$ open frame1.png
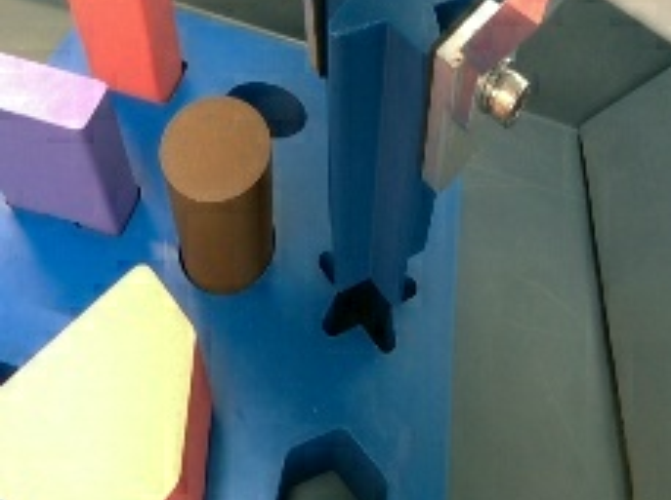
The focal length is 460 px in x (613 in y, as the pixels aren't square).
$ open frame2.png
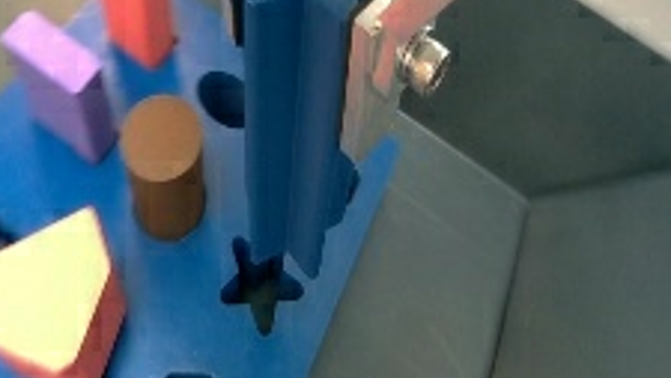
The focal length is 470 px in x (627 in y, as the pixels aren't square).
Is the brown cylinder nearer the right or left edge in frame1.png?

left

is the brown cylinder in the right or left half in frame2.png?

left

